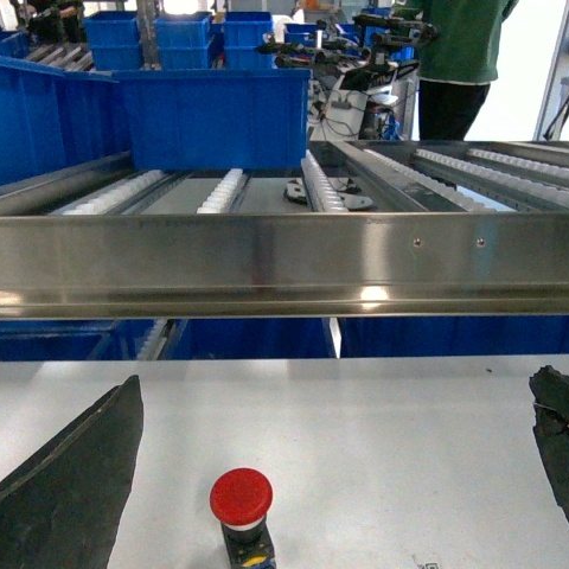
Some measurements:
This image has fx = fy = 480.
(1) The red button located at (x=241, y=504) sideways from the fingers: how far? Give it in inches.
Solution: left 1.5
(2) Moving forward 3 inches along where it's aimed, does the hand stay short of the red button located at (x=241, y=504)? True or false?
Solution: True.
